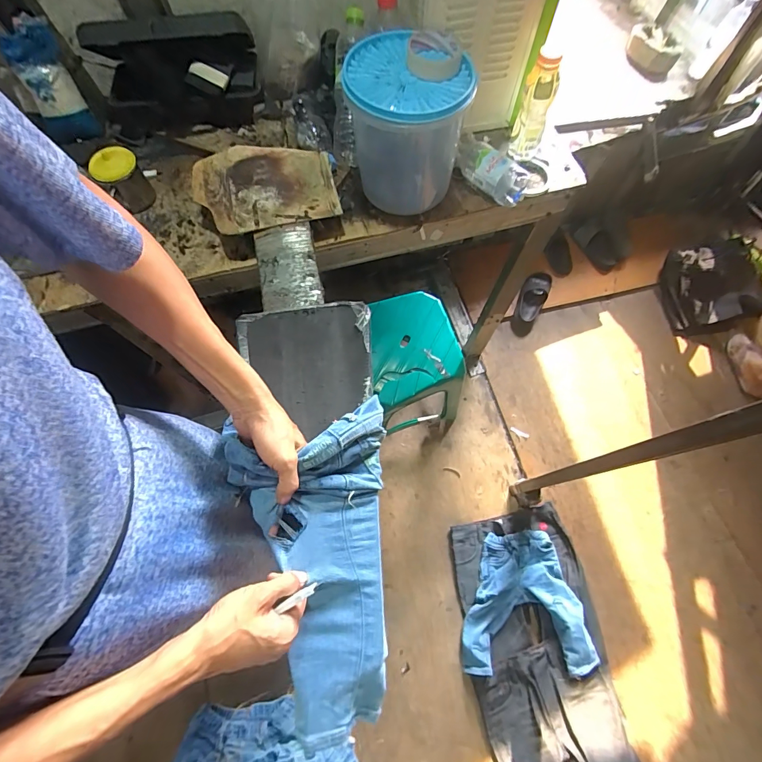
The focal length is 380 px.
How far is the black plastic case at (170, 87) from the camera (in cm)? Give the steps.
Opposite edges: (77, 41), (254, 41)
Real size ≈ 33.9 cm
Size in the image = 254 - 77 = 177 px
Depth = focal length · real size / size in the image = 380 · 33.9 / 177 = 72.8 cm
